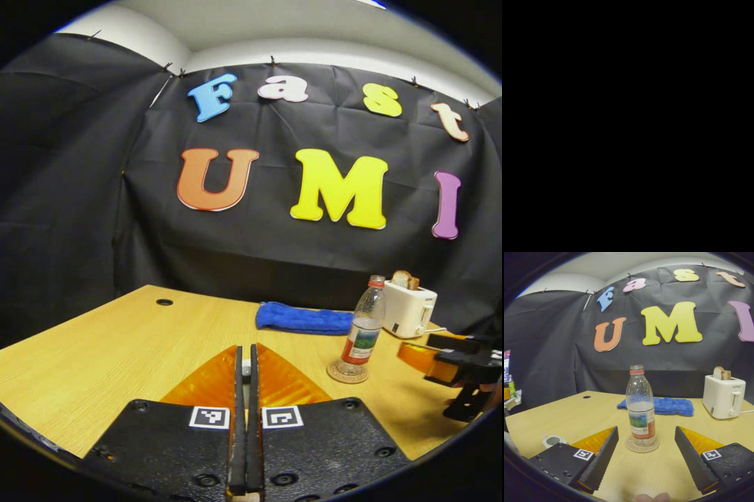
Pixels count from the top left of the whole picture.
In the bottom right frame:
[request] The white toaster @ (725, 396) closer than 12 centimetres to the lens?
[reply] nope
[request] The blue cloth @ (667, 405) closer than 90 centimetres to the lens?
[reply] yep
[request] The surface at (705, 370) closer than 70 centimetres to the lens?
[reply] yep
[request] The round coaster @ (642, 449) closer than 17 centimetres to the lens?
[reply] nope
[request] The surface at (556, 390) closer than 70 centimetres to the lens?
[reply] nope
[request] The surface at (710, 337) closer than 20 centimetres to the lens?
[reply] nope
